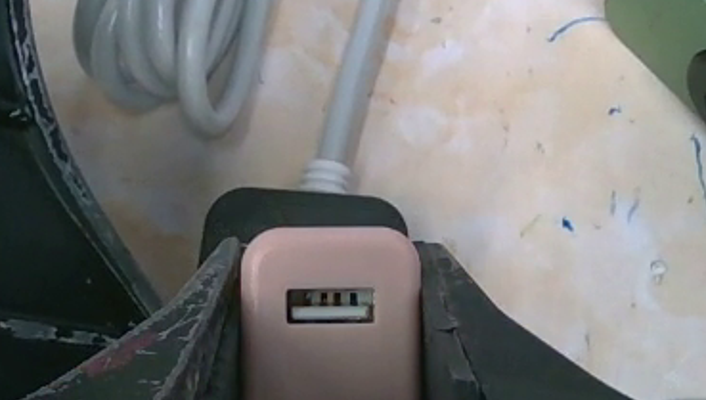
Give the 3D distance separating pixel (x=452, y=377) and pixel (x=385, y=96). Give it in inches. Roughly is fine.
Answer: 6 inches
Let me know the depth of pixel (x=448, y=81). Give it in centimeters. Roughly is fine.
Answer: 23 centimeters
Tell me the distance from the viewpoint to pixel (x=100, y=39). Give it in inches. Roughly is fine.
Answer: 8 inches
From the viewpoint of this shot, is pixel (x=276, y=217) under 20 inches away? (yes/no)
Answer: yes
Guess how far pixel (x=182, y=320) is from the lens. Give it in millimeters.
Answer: 106 millimeters
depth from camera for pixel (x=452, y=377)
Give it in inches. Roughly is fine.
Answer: 4 inches
